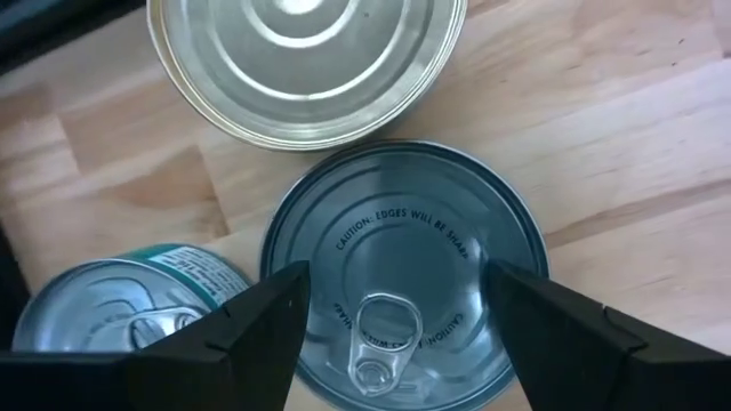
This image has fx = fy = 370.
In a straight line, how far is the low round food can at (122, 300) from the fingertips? I'd put it at 0.089 m.
